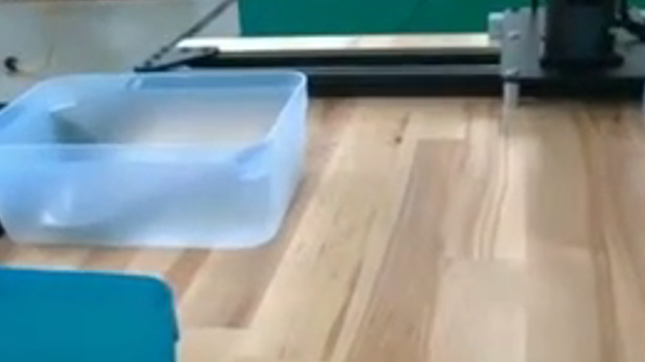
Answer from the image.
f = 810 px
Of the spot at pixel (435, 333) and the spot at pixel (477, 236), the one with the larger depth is the spot at pixel (477, 236).
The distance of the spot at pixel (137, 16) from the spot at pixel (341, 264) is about 414.6 cm.
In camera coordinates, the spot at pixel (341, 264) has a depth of 44.5 cm.
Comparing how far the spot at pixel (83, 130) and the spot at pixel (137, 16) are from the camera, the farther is the spot at pixel (137, 16).
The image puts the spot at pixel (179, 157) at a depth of 45.2 cm.
